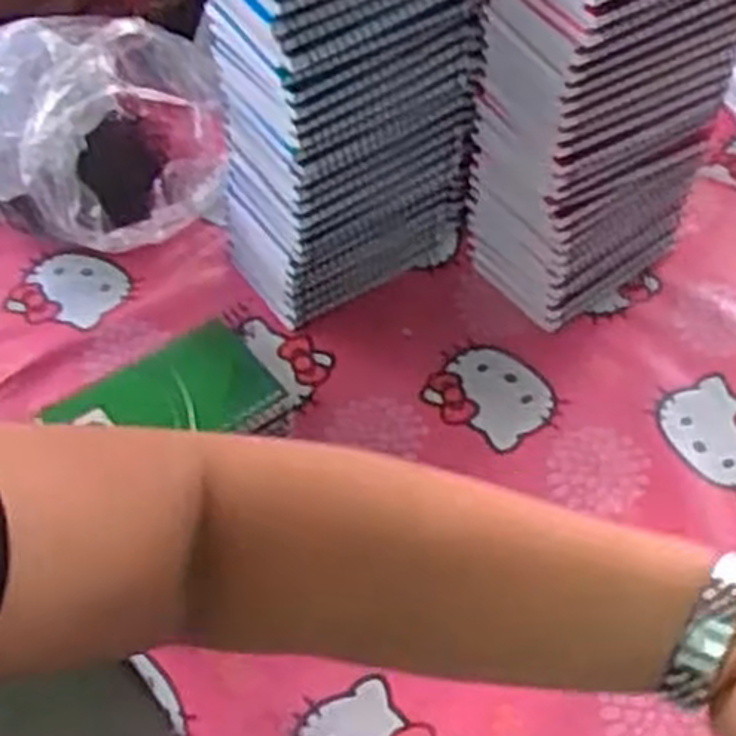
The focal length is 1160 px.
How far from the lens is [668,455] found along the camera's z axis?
0.763 m

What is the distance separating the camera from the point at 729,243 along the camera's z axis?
0.869 meters

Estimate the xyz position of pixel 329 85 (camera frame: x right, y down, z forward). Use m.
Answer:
(-0.022, -0.162, 0.660)

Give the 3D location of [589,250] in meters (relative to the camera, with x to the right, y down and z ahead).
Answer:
(0.146, -0.078, 0.773)

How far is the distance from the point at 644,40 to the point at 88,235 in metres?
0.361

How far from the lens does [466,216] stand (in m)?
0.838

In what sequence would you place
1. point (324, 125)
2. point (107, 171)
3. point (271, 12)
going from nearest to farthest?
point (271, 12) → point (324, 125) → point (107, 171)

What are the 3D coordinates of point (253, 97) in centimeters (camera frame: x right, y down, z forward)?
(-6.8, -16.1, 68.6)

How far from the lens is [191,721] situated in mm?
644

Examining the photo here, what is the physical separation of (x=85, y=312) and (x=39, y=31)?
0.640ft

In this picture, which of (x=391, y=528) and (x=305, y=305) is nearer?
(x=391, y=528)

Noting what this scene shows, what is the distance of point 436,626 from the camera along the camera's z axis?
1.388 ft

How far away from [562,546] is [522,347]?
0.391 meters

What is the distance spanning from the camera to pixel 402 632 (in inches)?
16.82

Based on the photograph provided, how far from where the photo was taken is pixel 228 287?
83.3 cm

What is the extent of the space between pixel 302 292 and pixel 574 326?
0.630ft

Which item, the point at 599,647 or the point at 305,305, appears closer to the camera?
the point at 599,647

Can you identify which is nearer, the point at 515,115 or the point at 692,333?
the point at 515,115

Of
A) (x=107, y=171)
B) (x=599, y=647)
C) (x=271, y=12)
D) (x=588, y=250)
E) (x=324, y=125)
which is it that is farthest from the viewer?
(x=107, y=171)

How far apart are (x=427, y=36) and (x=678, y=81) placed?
152 millimetres

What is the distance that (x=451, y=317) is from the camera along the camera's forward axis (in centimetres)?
81.5

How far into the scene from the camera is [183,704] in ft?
2.132
